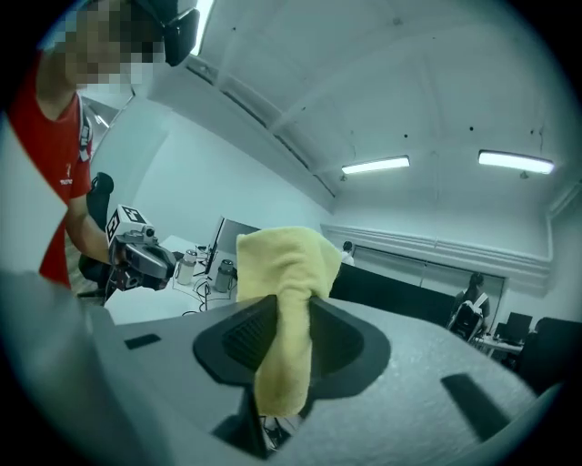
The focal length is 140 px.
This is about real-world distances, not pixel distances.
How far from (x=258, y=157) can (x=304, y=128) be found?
117.7 cm

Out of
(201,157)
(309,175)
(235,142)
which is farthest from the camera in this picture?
(309,175)

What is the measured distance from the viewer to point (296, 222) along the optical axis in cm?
338.4

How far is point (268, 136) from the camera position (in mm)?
2819

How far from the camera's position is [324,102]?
1.803 metres

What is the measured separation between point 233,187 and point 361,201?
10.602 ft

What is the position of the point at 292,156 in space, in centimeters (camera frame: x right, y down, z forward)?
(-0.2, -182.4, 320.7)

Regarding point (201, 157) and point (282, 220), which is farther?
point (282, 220)

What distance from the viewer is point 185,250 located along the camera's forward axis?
120.7 cm

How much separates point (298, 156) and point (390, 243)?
122.87 inches

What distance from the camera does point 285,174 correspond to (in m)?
3.229

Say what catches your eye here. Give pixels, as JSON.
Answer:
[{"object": "cloth", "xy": [283, 274]}]

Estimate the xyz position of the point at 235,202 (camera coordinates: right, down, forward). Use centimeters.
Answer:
(-107.5, -50.1, 248.0)

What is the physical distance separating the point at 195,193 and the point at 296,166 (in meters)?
2.439

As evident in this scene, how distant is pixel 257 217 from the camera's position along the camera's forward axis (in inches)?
109.00

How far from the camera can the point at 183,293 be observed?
59.9cm

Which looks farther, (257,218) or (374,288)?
(257,218)

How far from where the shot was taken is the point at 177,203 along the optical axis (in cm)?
188.0
